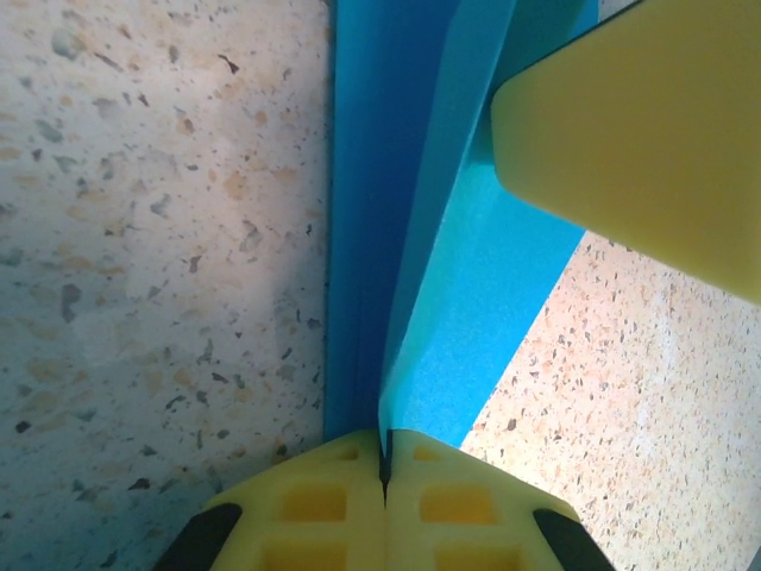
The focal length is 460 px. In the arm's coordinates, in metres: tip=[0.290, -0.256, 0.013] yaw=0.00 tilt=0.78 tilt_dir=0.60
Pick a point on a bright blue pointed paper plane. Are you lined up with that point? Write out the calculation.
Bright blue pointed paper plane: pixel (447, 267)
Where the gripper would land if lowered straight down: (373, 447)
Error right in the image ≈ 0.019 m
Error up in the image ≈ 0.038 m
Image right, in the arm's axes = (cos(yaw), sin(yaw)) = (cos(0.00), sin(0.00)) = (1.000, 0.000)
Image up, in the arm's axes = (-sin(yaw), cos(yaw)) = (0.000, 1.000)
Move = error right × image right + error up × image up = 0.019 × (1.000, 0.000) + 0.038 × (0.000, 1.000) = (0.019, 0.038) m
New position = tip + move = (0.290, -0.256) + (0.019, 0.038) = (0.309, -0.218) m
Length of the move = √(0.019² + 0.038²) = 0.042 m
Lined up (within 0.02 m)? 0.042 ≥ 0.02, so no
